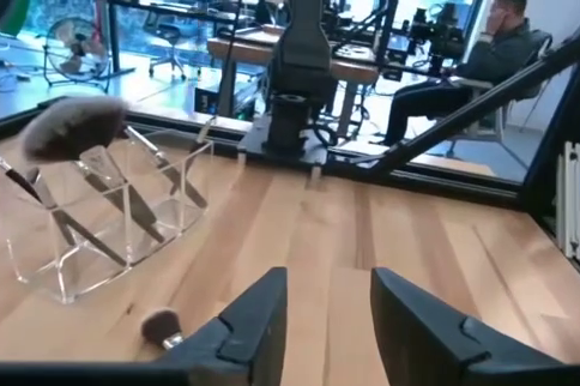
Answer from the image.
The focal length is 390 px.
From the end effector fingertips to the fluffy-headed brush at pixel (73,126) it is 23.7 cm.
